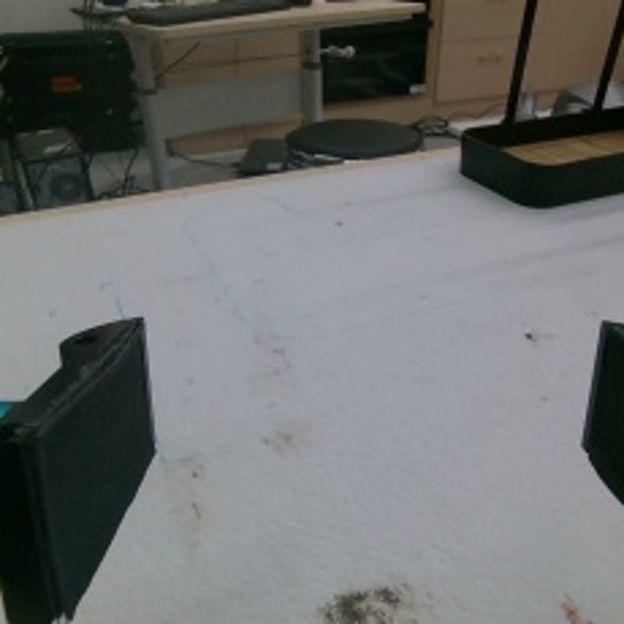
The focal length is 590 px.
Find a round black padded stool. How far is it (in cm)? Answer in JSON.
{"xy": [335, 139], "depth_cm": 131.2}
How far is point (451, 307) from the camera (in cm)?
29.6
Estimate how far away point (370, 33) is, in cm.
264.0
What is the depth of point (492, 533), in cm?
18.5
